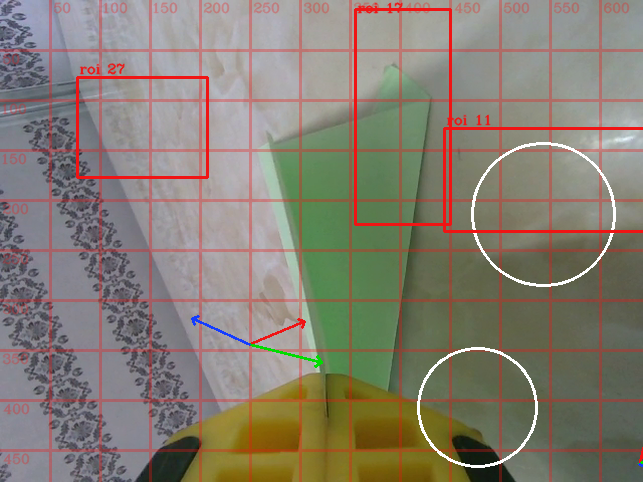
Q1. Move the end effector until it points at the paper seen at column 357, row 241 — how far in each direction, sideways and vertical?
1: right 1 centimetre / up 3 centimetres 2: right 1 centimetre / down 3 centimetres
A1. 1

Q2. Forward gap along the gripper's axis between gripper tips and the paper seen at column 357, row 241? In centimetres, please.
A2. 2 centimetres.

